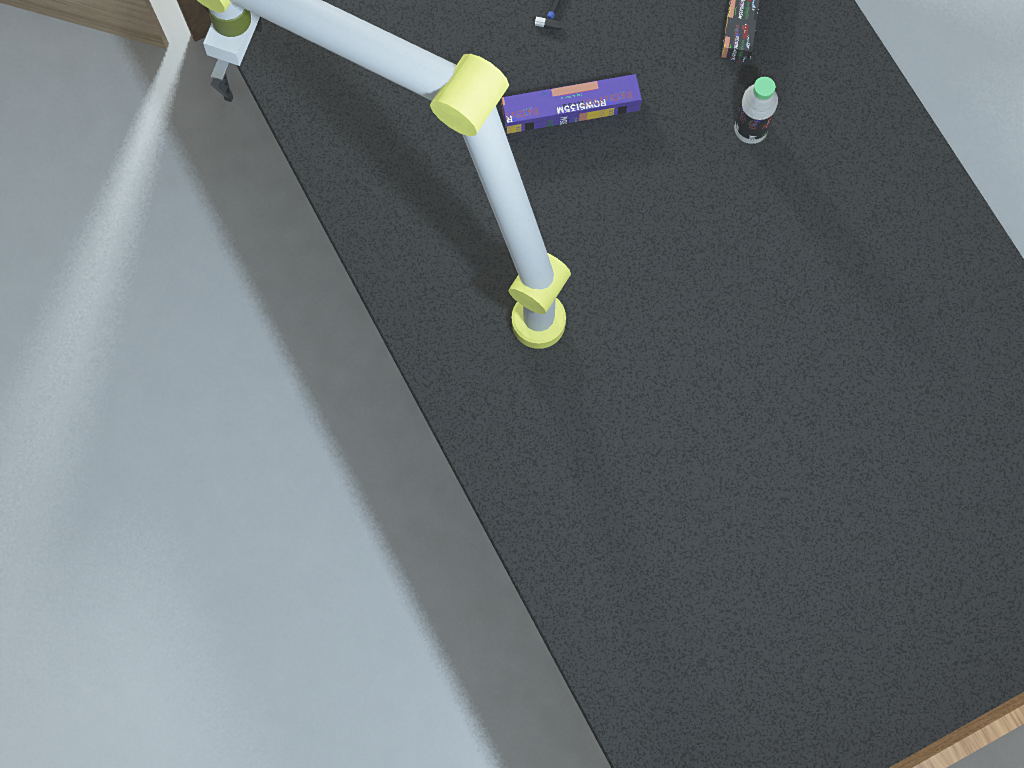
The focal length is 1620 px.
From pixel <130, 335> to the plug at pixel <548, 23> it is 1.1 m.
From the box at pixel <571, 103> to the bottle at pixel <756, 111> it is 0.3 m.
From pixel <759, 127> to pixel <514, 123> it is 0.4 m.
